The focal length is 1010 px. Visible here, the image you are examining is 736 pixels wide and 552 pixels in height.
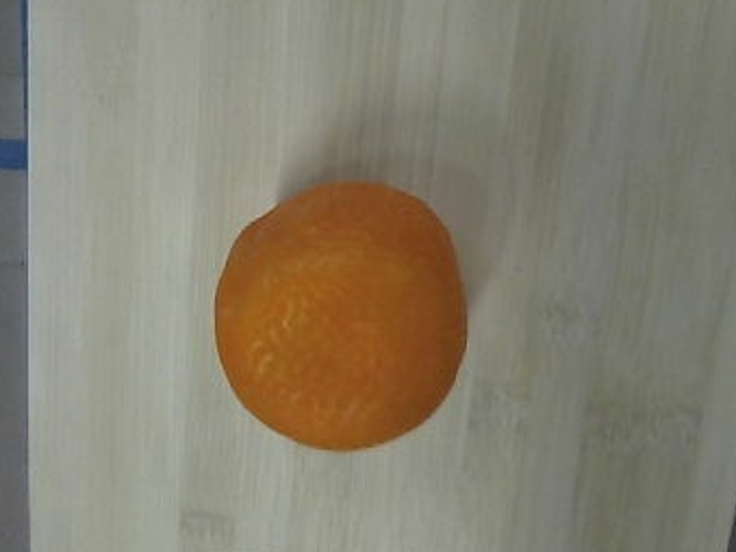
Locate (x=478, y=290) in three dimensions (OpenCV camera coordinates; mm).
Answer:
(36, 5, 324)

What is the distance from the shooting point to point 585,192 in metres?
0.310

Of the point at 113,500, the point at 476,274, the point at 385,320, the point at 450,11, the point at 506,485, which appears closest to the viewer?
the point at 385,320

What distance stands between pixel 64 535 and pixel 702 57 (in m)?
0.274

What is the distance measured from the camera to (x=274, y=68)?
0.314 m

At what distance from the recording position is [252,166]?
32.3 centimetres

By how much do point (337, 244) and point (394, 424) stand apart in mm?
51

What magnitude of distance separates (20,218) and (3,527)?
11.9 cm

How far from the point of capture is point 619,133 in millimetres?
304

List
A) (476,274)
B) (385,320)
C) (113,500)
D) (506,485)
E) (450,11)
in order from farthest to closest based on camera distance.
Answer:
(113,500) → (506,485) → (476,274) → (450,11) → (385,320)

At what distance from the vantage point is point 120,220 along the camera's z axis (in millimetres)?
336

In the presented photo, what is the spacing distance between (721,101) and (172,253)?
0.181 m

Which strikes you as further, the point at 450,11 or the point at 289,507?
the point at 289,507

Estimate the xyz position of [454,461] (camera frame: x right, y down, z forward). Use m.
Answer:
(0.030, 0.063, 0.343)

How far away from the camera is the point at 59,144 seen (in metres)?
0.333

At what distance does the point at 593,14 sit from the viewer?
0.971 ft

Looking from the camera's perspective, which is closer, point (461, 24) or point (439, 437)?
point (461, 24)

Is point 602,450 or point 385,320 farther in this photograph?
point 602,450

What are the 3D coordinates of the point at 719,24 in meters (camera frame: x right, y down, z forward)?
(0.105, -0.075, 0.291)

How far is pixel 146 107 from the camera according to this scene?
12.74 inches

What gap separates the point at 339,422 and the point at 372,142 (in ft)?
0.307

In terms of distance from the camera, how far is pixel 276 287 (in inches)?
10.30

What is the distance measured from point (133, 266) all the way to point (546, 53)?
15.0cm
